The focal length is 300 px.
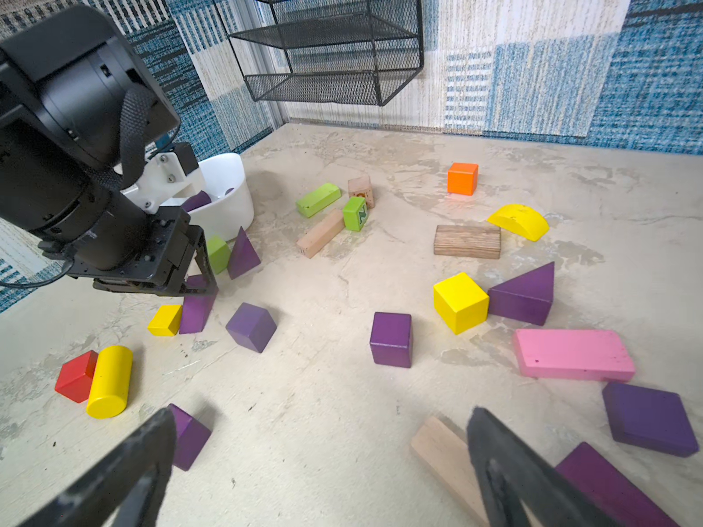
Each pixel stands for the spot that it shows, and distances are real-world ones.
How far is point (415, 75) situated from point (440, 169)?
0.16m

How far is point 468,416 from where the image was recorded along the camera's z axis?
0.21 meters

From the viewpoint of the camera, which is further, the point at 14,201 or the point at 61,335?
the point at 61,335

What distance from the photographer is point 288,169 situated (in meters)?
0.54

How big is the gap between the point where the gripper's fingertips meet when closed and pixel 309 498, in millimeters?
140

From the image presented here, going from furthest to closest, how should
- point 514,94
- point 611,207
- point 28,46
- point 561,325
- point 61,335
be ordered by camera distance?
point 514,94 → point 61,335 → point 611,207 → point 561,325 → point 28,46

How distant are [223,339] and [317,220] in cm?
19.2

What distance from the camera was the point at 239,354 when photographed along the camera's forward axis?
28.2 cm

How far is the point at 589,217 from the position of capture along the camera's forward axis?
12.60 inches

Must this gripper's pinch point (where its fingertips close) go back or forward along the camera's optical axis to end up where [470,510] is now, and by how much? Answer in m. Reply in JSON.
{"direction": "forward", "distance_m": 0.077}

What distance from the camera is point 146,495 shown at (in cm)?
7.8

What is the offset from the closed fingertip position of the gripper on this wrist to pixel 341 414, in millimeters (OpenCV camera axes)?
(0, 58, 133)

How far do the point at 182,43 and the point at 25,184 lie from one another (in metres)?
0.57

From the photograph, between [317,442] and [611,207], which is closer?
[317,442]

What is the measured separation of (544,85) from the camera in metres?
0.43

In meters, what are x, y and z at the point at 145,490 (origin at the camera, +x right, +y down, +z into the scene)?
(-0.058, 0.059, 0.077)

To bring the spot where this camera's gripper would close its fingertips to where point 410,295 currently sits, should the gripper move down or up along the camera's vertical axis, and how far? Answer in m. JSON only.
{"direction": "up", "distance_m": 0.021}

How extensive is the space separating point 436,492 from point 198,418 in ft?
0.63

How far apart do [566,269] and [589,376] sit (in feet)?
0.33

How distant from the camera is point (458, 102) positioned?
0.50 metres

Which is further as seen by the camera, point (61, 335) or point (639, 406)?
point (61, 335)

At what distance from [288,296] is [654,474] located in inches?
11.28

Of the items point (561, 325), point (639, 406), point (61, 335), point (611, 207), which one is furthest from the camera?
point (61, 335)

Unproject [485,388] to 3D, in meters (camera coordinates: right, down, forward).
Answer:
(0.095, 0.084, 0.225)

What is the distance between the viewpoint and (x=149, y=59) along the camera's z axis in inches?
20.71

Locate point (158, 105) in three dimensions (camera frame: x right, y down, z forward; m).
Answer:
(-0.115, -0.088, 0.165)

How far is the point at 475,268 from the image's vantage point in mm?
302
